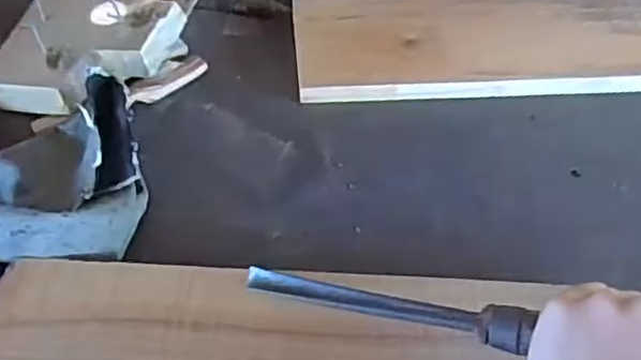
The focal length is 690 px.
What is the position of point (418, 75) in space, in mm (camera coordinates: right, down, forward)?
(70, -74, 493)

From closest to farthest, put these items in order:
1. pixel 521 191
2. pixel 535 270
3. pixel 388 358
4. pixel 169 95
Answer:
pixel 388 358 < pixel 535 270 < pixel 521 191 < pixel 169 95

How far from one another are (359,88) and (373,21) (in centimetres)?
6.3

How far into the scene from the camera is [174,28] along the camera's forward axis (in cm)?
50.3

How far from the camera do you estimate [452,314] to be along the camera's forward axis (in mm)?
342

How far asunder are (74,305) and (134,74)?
178mm

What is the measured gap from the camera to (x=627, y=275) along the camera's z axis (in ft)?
1.34

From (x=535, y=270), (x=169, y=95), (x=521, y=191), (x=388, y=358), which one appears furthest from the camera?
(x=169, y=95)

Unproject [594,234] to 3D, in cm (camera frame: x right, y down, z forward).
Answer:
(17.2, 3.4, 43.0)

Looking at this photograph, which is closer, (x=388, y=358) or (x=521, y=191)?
(x=388, y=358)

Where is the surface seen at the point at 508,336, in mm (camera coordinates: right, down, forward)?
(89, 75, 323)

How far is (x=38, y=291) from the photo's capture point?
381mm

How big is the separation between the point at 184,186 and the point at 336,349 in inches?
6.02

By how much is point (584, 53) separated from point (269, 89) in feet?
0.77

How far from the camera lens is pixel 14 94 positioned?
1.560 feet

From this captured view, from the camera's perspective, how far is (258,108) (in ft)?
1.62

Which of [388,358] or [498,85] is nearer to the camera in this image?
[388,358]

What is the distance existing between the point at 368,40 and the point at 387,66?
0.096 ft

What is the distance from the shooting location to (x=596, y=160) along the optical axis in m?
0.47

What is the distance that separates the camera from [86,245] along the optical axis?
39.6 cm

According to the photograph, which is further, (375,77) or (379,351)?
(375,77)

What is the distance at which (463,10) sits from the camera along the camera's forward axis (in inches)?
20.52

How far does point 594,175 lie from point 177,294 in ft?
0.93
